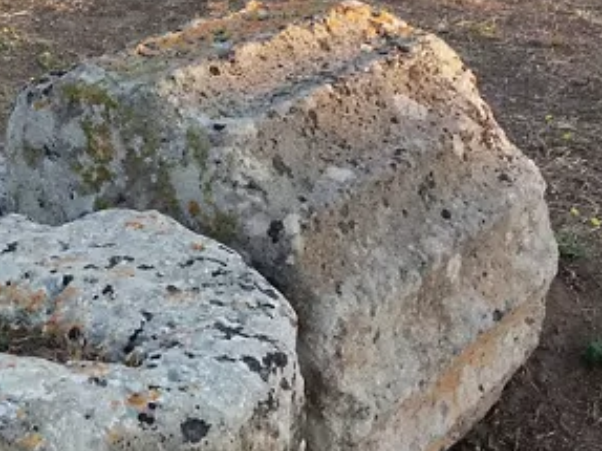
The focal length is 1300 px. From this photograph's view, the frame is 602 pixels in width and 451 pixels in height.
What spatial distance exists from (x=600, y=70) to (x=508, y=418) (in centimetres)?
252

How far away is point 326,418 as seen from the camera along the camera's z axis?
2380 millimetres

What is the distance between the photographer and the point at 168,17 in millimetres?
5766

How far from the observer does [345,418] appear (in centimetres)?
239

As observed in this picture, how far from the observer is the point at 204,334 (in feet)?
6.41

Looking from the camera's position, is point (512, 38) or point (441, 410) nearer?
point (441, 410)

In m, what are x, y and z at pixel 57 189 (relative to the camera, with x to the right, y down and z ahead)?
(-0.51, -0.08, 2.72)

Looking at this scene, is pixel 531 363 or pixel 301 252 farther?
pixel 531 363

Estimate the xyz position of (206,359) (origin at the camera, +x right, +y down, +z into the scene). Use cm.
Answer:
(-13, 19, 187)

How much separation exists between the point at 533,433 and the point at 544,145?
1.57 meters

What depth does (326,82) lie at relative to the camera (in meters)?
2.81

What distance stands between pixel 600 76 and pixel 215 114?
9.72 feet

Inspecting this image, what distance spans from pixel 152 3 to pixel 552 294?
306 centimetres

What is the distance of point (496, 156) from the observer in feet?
9.84

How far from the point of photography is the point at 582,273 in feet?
11.8

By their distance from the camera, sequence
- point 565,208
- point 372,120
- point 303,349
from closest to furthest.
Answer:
point 303,349 < point 372,120 < point 565,208

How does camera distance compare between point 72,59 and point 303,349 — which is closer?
point 303,349

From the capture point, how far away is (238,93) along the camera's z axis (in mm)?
2719

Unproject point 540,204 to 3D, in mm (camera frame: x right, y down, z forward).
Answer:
(524, -42, 3045)

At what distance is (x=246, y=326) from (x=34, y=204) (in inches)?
36.4

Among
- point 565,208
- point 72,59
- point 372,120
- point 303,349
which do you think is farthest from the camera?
point 72,59

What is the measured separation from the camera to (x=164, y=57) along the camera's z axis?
9.19 ft

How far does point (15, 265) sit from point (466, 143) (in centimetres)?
116
